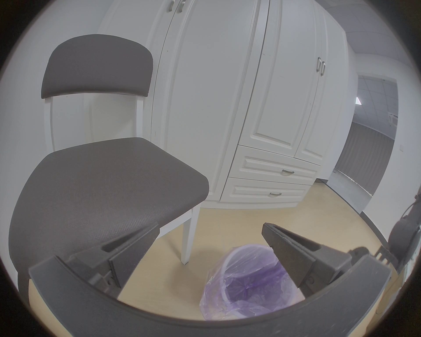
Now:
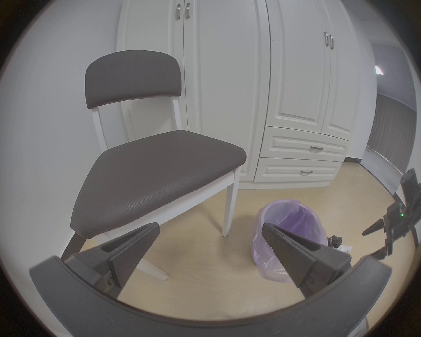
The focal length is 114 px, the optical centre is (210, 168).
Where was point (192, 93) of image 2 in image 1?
[162, 96]
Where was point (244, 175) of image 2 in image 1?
[210, 194]
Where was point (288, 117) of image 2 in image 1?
[264, 138]
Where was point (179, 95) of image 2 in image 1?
[145, 95]
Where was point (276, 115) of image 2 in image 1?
[251, 134]
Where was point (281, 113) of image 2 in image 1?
[257, 134]
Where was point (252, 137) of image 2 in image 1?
[222, 155]
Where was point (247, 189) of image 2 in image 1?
[212, 208]
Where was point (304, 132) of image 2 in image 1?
[277, 155]
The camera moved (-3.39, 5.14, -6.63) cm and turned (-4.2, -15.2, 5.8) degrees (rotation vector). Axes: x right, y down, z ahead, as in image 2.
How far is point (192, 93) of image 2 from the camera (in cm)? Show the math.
Match in image 1: (162, 96)
Lens distortion: too large to triangulate
Depth: about 47.3 cm
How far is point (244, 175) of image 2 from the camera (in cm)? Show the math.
Match in image 1: (210, 194)
Lens distortion: small
Without the rotation = (210, 194) rotated by (4.2, 15.2, -5.8) degrees = (243, 184)
Parallax in y = 184 - 175 = 9 px, too small to triangulate
Depth: about 71.0 cm
